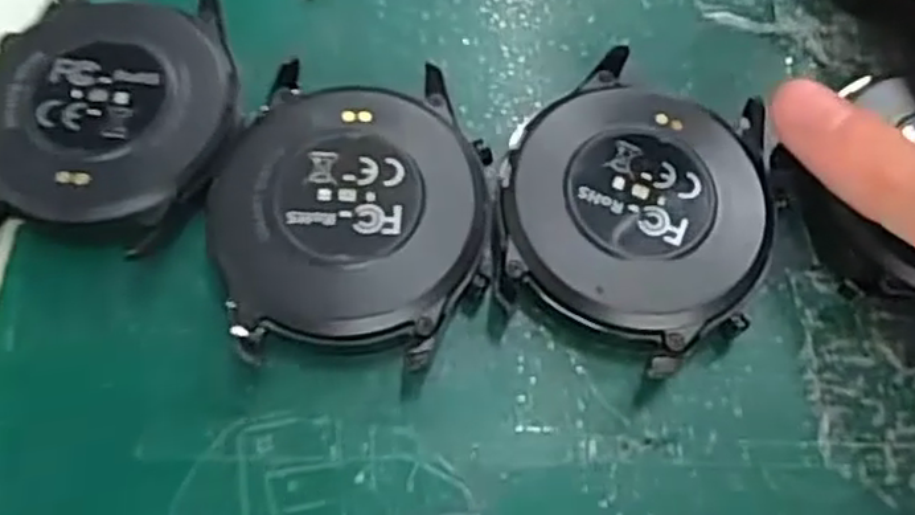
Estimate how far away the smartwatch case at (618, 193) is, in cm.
14.8
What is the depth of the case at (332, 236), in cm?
14.6
